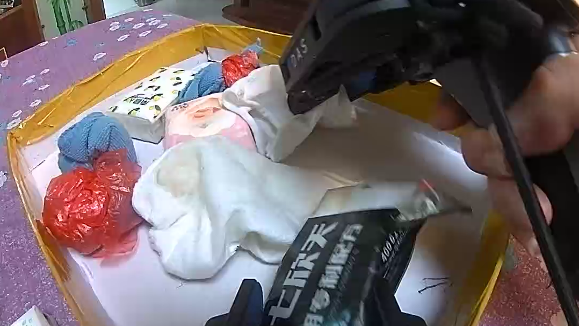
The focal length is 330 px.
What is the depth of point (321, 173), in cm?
19.8
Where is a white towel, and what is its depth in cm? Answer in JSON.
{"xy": [258, 97], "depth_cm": 19.6}
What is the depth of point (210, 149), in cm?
15.4
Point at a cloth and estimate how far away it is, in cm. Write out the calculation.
Position in the image: (210, 197)
Edge pixels: (197, 279), (247, 149)
Apparent size = √((247 − 197)² + (279 − 149)²) = 139 px
Physical size ≈ 6.8 cm
Depth = focal length × physical size / apparent size = 330 × 6.8 / 139 = 16.1 cm
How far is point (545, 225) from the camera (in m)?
0.073
